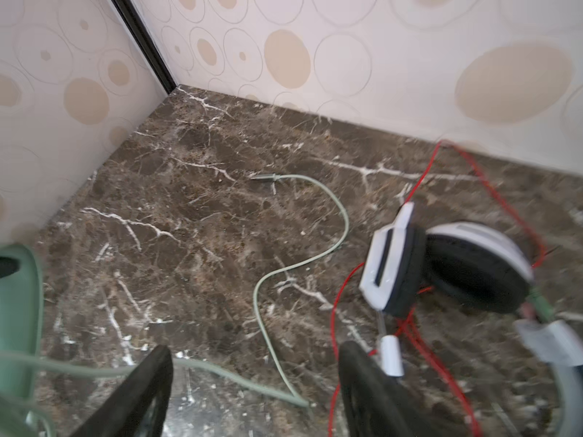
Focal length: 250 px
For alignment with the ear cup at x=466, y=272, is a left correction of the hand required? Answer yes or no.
No.
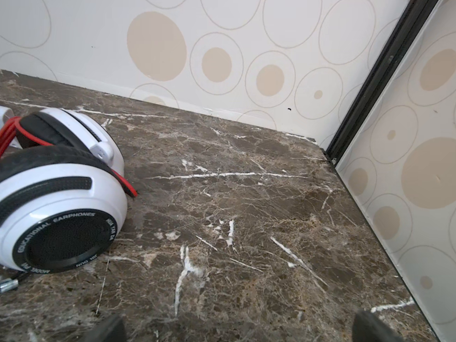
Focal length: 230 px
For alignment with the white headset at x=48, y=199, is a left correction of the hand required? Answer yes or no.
Yes.
